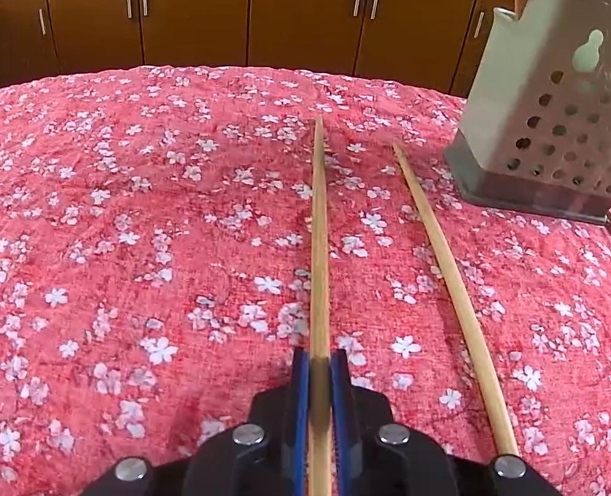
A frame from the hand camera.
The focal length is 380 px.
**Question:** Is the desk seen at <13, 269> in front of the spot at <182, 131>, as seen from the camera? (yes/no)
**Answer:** yes

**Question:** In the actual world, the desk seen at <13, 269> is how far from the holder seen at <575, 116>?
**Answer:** 11.0 inches

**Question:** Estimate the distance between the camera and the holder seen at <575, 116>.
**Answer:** 5.7 inches

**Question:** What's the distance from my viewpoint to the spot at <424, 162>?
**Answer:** 8.3 inches

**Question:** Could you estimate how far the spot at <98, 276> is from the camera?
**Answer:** 5.4 inches

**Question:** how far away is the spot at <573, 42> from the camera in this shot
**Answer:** 4.5 inches

